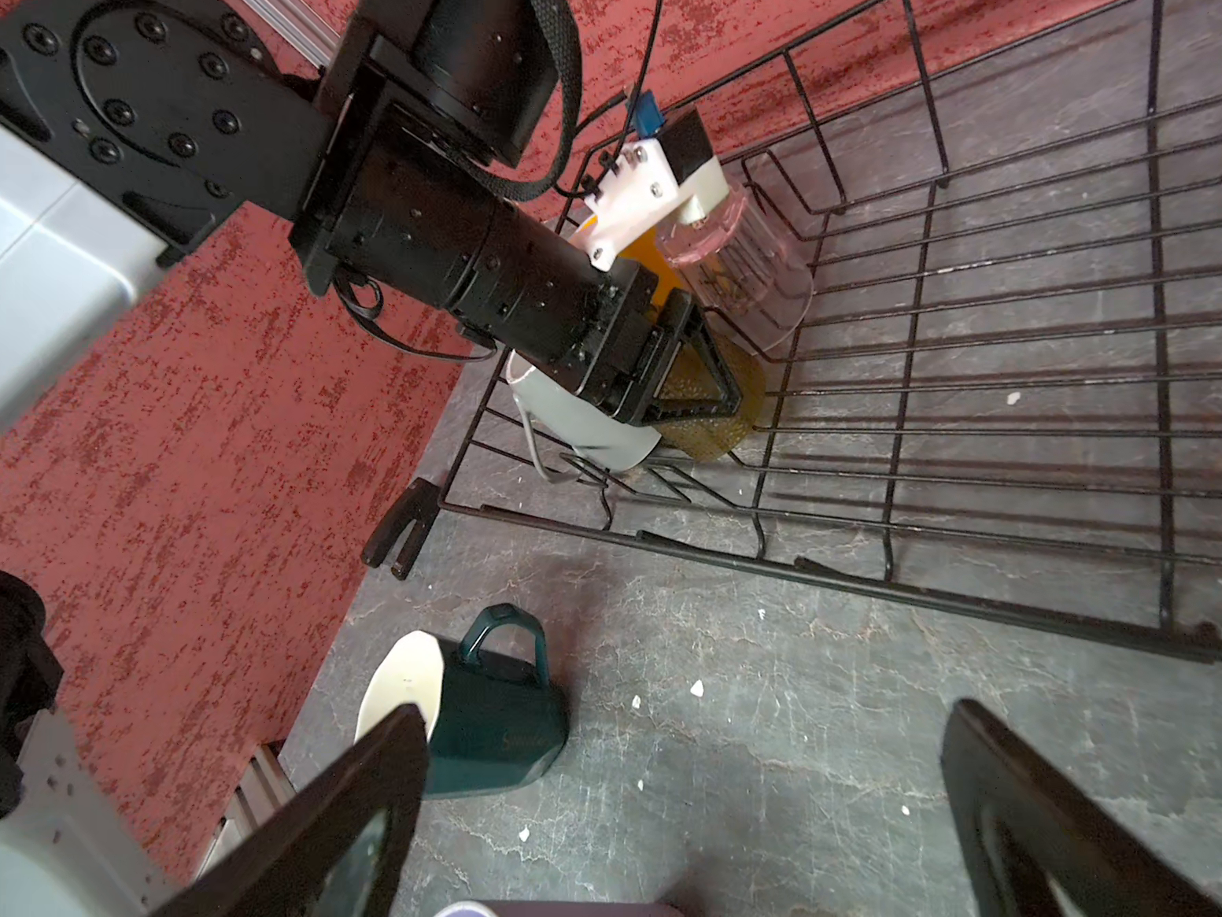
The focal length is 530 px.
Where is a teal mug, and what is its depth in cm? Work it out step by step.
Pixel: (489, 702)
Opposite edges: (435, 636), (483, 793)
Size in the image = √((483 − 435)² + (793 − 636)²) = 164 px
Physical size ≈ 9.4 cm
Depth = focal length × physical size ÷ size in the image = 530 × 9.4 ÷ 164 = 30.4 cm
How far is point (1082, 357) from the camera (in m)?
0.278
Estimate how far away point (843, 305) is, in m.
0.386
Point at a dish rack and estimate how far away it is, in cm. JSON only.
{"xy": [1108, 364], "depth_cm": 27.0}
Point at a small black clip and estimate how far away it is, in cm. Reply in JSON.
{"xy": [415, 508], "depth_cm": 59.3}
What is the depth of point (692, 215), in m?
0.305
